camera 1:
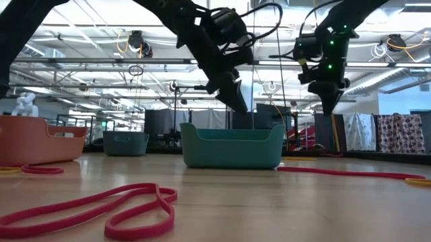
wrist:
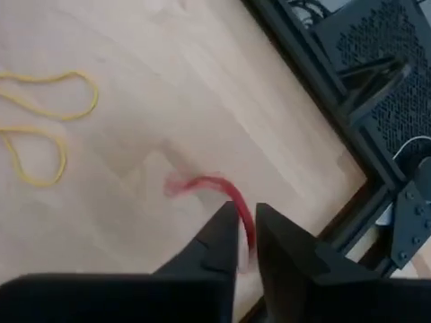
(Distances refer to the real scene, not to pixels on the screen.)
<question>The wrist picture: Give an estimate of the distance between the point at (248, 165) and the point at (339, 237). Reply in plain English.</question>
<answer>Somewhere around 10.5 cm.</answer>
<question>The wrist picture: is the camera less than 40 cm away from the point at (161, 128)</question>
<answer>Yes.</answer>
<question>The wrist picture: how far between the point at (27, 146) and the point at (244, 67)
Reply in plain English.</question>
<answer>I'd say 16.6 cm.</answer>
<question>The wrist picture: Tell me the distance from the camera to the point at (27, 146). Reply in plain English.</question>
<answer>Depth: 19.4 cm.</answer>
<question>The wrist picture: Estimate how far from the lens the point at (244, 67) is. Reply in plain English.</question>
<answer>Around 23.1 cm.</answer>
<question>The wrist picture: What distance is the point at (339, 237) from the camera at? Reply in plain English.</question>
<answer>I'd say 25.3 cm.</answer>
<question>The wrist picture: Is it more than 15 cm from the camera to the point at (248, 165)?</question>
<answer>Yes.</answer>
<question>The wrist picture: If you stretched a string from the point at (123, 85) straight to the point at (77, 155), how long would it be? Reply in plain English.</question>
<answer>Estimated: 5.8 cm.</answer>
